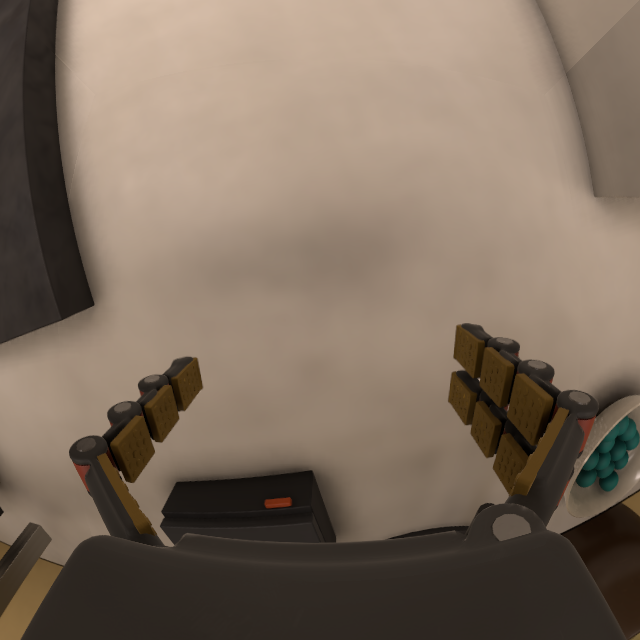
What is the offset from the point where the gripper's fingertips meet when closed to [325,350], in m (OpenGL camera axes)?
(0.002, 0.000, -0.105)

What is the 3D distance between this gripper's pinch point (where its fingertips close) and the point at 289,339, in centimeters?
10.6

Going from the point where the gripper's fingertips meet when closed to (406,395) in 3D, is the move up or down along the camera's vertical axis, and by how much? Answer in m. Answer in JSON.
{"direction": "down", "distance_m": 0.041}

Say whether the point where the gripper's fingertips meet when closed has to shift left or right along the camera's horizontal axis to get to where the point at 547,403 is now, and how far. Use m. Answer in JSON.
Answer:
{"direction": "right", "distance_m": 0.067}

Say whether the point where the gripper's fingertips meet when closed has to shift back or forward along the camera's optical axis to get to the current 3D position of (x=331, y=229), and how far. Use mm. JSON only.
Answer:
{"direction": "forward", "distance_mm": 76}

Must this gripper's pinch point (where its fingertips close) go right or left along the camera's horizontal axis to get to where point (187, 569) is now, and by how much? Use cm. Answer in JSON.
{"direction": "left", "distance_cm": 2.3}

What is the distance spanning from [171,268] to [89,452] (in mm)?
195

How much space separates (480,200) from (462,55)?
12.9 cm

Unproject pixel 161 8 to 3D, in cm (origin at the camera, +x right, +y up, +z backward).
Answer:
(-14.3, 28.2, -18.2)

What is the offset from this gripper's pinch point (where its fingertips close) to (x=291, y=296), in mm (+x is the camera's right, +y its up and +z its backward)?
(-25, 44, -92)

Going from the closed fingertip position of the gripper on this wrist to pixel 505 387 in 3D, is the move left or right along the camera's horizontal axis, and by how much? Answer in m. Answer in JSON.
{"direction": "right", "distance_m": 0.067}

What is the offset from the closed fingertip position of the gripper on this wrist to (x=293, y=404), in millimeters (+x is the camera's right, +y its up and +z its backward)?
(-26, -49, -120)

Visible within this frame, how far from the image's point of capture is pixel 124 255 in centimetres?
25.1

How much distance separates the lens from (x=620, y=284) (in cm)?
24.6

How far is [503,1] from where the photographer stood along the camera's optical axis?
0.562ft

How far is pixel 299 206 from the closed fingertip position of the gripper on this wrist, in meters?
0.133

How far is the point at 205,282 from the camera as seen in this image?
0.842 feet

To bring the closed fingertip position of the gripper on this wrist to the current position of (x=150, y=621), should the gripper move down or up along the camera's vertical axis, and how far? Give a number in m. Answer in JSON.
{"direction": "down", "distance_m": 0.016}

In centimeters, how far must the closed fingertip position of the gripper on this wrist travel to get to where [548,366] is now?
10.4

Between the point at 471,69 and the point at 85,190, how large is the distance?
349 mm
